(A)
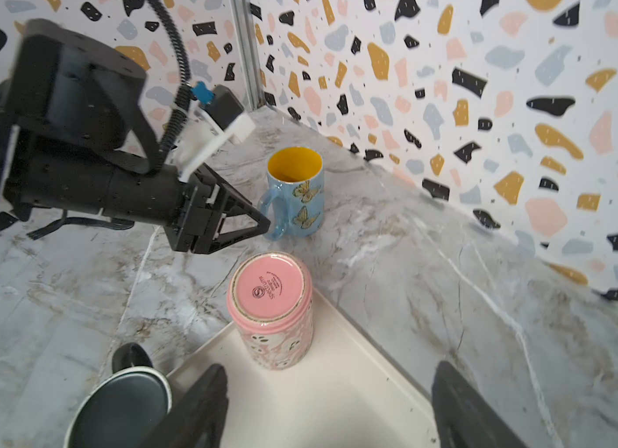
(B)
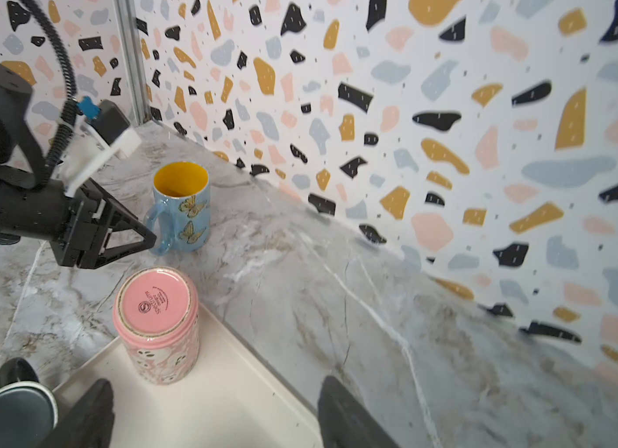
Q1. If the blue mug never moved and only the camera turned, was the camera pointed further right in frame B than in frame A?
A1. yes

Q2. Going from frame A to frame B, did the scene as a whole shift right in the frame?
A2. no

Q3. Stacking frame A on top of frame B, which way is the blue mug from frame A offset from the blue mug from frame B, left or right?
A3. right

